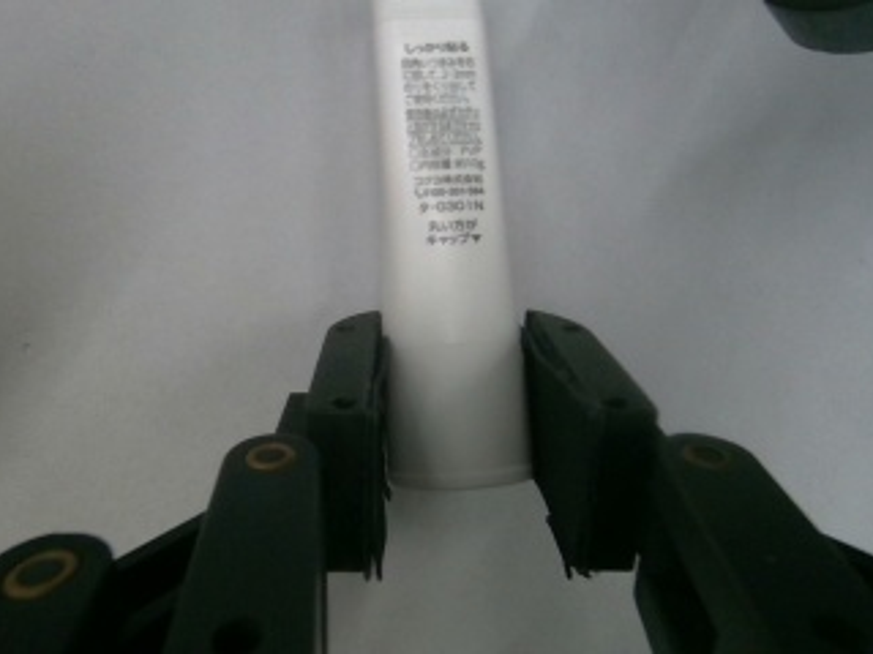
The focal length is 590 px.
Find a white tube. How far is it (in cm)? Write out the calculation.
Location: (456, 418)
Opposite edges: (385, 245), (502, 240)
Size in pixels = sqrt((502 - 385)^2 + (245 - 240)^2) = 117 px
True size: about 1.7 cm
Depth = focal length * true size / size in pixels = 590 * 1.7 / 117 = 8.6 cm
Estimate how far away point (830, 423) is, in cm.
11.1
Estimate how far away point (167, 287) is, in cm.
11.1
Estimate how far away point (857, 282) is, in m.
0.115
